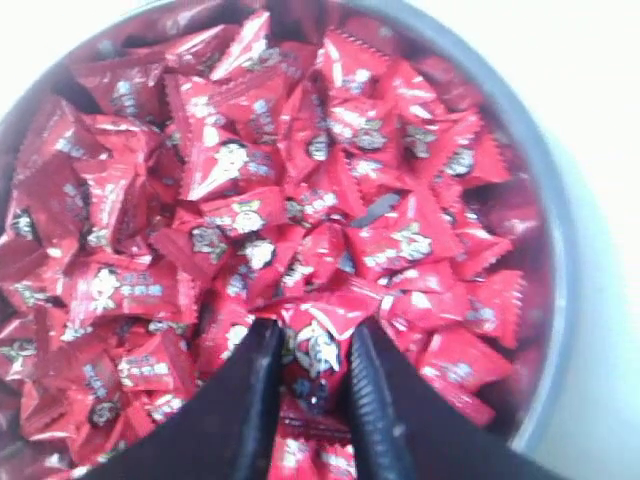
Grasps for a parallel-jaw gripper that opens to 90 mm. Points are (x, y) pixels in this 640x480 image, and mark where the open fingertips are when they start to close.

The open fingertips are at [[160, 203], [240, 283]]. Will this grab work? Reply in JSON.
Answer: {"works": true}

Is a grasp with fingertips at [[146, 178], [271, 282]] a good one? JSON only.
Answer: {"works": false, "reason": "blocked"}

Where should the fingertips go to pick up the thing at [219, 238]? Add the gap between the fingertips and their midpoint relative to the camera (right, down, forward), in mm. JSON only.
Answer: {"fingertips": [[192, 178], [222, 311]], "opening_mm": 51, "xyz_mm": [-41, 10, 183]}

